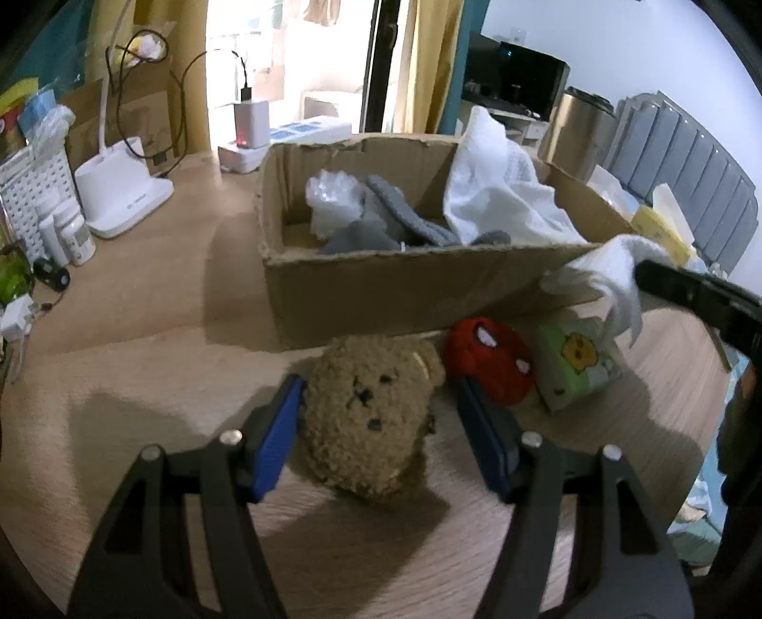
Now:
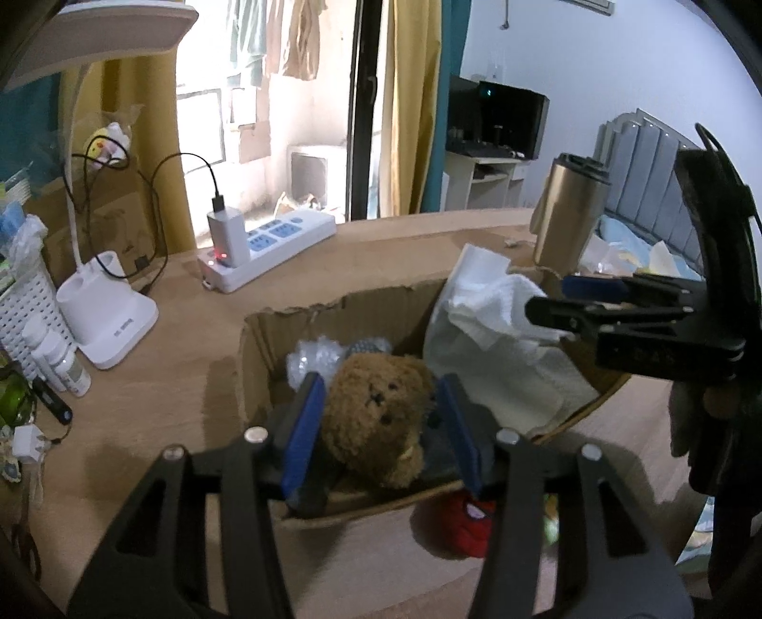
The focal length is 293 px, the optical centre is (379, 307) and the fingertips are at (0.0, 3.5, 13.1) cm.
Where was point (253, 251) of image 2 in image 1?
[273, 139]
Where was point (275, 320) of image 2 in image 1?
[298, 153]
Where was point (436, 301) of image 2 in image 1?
[449, 160]
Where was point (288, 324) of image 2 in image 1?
[310, 159]
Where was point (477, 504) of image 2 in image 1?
[489, 330]
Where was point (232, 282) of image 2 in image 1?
[251, 161]
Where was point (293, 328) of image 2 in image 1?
[314, 163]
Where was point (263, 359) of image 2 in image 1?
[280, 195]
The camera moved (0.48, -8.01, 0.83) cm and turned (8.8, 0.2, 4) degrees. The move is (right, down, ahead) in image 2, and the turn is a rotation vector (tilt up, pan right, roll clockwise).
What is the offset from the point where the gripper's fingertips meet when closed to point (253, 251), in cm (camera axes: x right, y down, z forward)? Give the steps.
Same point in image 1: (273, 139)
Lens distortion: too large to triangulate
Depth by eye: about 31.2 cm
Right of the camera: about -14.5 cm
Down from the camera: about -6.5 cm
From the fingertips = (right, down, depth) - fingertips = (-14.5, -6.5, 31.2) - (0.0, 3.5, 13.1) = (-14.5, -10.0, 18.1) cm
Would the fingertips close on that exact spot? no
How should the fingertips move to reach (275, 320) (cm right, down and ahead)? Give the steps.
Same point in image 1: (298, 153)
Lens distortion: too large to triangulate
Depth by eye: about 17.5 cm
Right of the camera: about -6.5 cm
Down from the camera: about 0.8 cm
From the fingertips = (right, down, depth) - fingertips = (-6.5, 0.8, 17.5) - (0.0, 3.5, 13.1) = (-6.5, -2.7, 4.4) cm
Would the fingertips close on that exact spot? no
